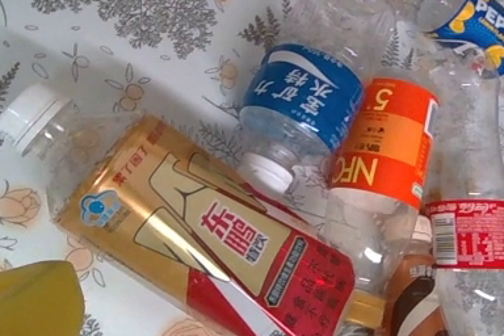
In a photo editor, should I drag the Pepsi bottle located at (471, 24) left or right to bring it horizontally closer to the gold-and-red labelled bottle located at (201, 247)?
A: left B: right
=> A
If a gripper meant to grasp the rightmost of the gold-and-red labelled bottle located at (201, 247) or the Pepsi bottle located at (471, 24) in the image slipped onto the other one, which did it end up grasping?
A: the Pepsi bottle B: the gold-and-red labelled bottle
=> B
